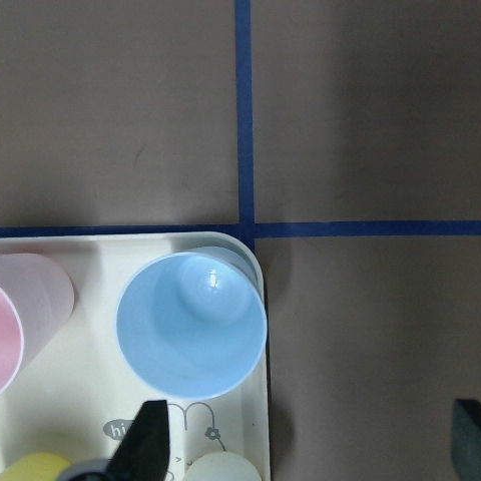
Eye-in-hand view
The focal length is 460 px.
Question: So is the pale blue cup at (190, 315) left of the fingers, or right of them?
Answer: left

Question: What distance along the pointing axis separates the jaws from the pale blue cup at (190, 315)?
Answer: 154 millimeters

